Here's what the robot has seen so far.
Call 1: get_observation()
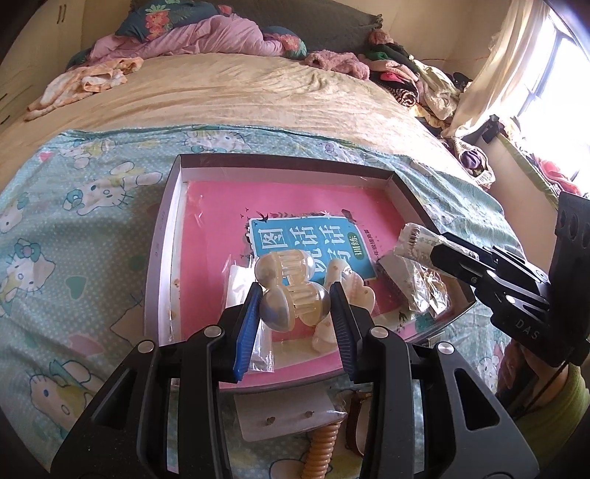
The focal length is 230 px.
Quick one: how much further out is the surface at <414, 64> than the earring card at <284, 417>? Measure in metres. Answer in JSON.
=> {"value_m": 1.150}
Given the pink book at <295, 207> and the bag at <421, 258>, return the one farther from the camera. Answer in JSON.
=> {"value": "pink book"}
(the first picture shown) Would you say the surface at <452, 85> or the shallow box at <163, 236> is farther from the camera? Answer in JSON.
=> {"value": "surface at <452, 85>"}
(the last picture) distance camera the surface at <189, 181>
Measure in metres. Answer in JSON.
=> {"value_m": 0.238}
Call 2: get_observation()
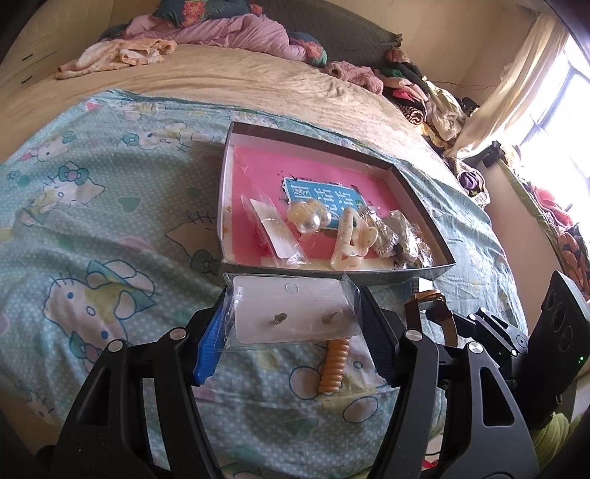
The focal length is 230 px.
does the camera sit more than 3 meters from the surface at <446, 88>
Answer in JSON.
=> {"value": false}
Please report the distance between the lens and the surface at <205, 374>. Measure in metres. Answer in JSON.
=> {"value_m": 0.067}
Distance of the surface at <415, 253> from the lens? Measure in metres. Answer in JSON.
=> {"value_m": 0.253}
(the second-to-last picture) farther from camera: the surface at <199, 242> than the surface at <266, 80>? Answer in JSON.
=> {"value": false}
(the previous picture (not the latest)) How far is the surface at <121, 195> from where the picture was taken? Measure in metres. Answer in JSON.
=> {"value_m": 0.198}
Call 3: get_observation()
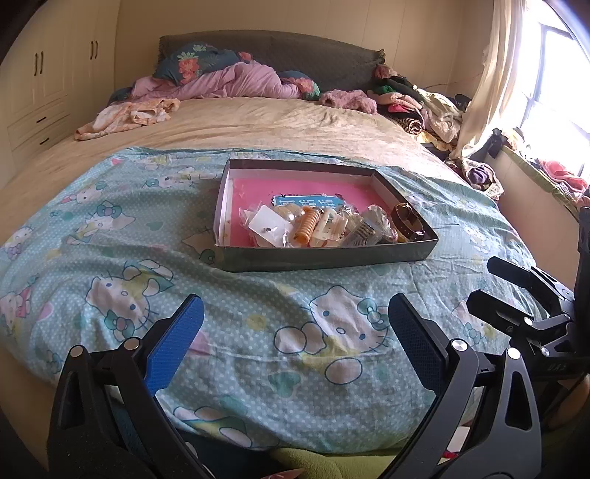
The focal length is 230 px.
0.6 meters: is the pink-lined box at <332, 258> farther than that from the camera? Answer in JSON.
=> {"value": false}
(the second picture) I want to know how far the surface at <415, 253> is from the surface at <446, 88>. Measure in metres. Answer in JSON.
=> {"value_m": 2.488}
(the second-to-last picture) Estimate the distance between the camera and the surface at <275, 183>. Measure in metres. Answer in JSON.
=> {"value_m": 0.281}
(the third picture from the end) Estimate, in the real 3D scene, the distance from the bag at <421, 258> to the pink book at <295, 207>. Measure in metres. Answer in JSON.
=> {"value_m": 0.151}
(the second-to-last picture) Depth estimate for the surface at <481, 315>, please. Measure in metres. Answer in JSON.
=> {"value_m": 0.159}
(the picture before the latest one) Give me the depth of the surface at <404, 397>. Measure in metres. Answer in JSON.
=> {"value_m": 0.045}
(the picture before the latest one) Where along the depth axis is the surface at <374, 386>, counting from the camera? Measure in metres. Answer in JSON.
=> {"value_m": 0.168}
